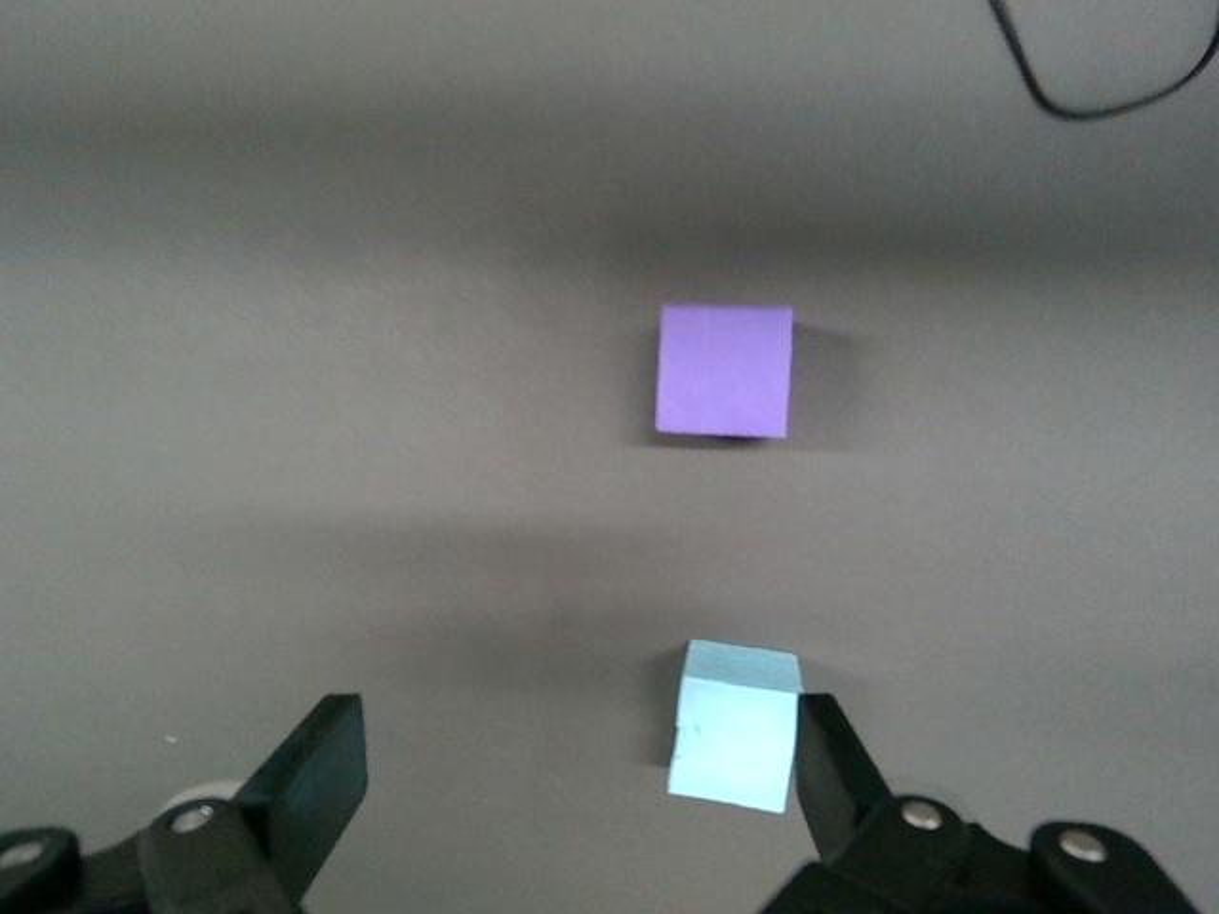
What is the camera-frame offset (left/right, up/down, forward/back) of the purple block at (x=724, y=372) relative to the blue block at (x=738, y=753)? I need it in cm.
Answer: left 0.9, then up 18.3, then back 1.8
Is the purple block at (x=724, y=372) narrow enough to be grasped by fingers that can open only to 3 cm?
Answer: no
